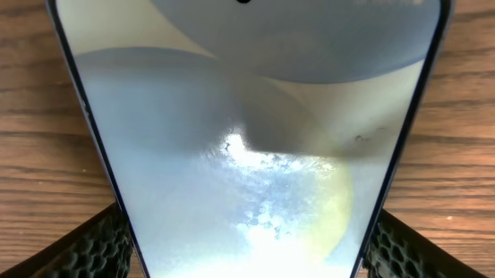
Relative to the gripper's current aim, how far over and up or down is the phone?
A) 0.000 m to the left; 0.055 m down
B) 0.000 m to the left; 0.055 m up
B
